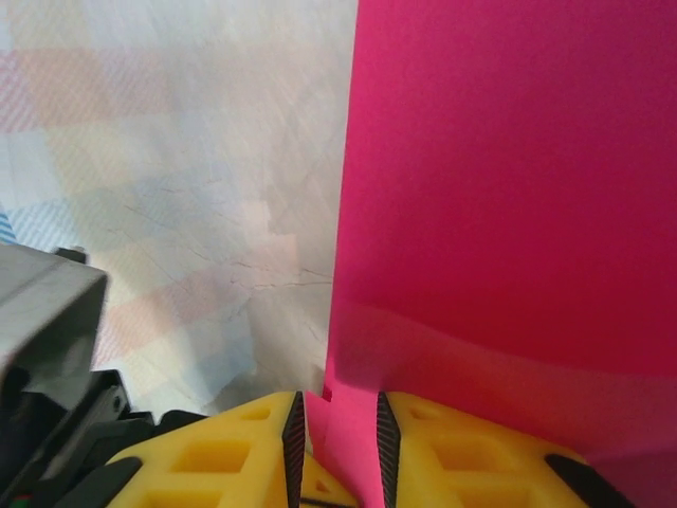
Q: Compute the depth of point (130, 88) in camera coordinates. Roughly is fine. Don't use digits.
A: fourteen centimetres
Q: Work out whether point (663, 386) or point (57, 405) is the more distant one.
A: point (57, 405)
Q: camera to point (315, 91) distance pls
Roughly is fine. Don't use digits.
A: eight centimetres
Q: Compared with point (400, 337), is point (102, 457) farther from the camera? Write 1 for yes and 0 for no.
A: 1
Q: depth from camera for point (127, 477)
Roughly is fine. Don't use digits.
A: six centimetres
